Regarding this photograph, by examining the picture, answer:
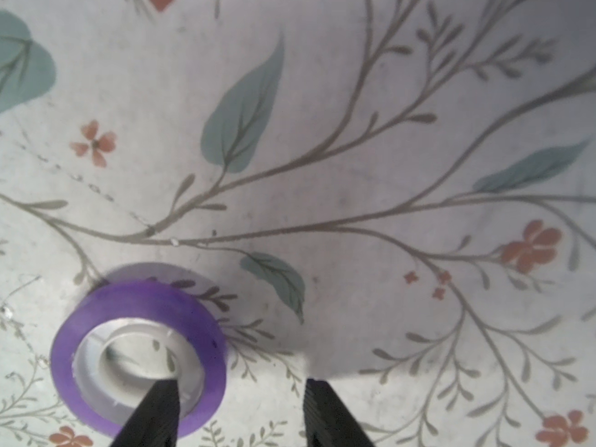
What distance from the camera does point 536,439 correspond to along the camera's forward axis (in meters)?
0.13

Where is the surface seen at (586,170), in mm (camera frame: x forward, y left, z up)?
(99, -76, 13)

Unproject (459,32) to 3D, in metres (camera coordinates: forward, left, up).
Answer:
(0.081, -0.037, 0.042)

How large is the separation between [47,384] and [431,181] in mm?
136

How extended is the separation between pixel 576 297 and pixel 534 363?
2.4 centimetres

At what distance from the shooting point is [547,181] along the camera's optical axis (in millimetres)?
98

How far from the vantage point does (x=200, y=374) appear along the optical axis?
3.68 inches

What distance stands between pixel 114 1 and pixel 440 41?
0.08m

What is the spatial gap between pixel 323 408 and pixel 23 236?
94 mm

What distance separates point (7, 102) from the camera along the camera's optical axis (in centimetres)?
6.4

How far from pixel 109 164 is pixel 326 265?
0.07 m

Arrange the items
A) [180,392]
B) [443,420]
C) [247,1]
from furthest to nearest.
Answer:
1. [443,420]
2. [180,392]
3. [247,1]

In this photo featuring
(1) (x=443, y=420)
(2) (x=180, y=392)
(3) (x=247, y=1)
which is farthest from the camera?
(1) (x=443, y=420)

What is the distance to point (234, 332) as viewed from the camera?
9.6 cm

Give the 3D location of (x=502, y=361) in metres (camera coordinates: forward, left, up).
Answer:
(0.118, -0.067, -0.044)

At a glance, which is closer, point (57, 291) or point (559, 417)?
point (57, 291)

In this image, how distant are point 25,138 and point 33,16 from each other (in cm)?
2.7

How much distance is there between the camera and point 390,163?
0.09 m

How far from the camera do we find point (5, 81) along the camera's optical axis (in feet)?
0.20

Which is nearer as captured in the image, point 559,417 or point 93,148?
point 93,148

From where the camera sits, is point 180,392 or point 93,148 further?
point 180,392

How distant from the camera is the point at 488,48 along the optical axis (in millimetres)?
84

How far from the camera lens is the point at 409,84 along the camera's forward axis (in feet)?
0.27
